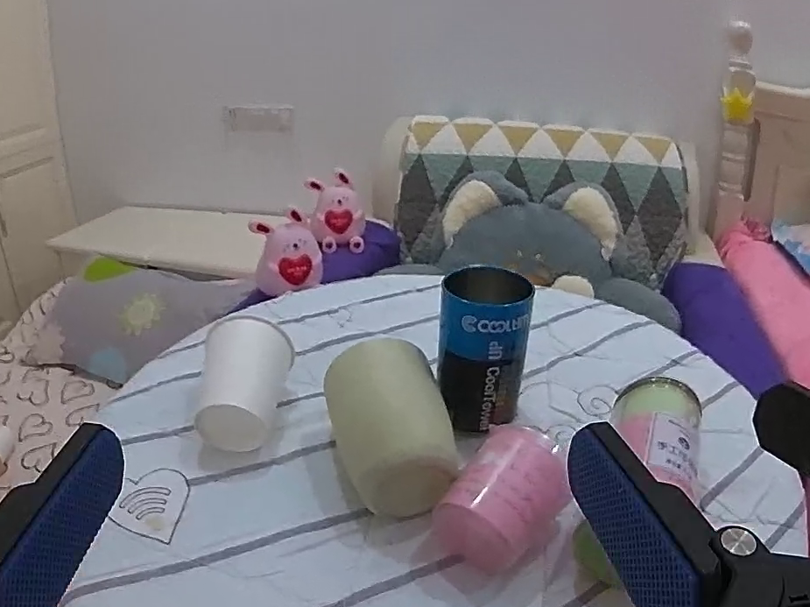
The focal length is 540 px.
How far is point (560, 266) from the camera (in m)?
0.978
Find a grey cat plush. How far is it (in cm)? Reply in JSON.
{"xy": [538, 243], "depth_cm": 100.1}
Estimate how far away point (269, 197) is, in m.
1.648
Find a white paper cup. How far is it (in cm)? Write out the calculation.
Location: (243, 385)
Opposite edges: (200, 378), (284, 389)
Size in pixels = √((284 - 200)² + (389 - 378)²) = 85 px
Real size ≈ 6.3 cm
Depth = focal length × real size / size in pixels = 540 × 6.3 / 85 = 40.0 cm
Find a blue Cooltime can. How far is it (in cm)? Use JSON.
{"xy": [483, 350], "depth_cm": 35.1}
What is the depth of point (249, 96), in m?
1.543
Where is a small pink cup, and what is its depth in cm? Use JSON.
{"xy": [499, 511], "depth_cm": 25.3}
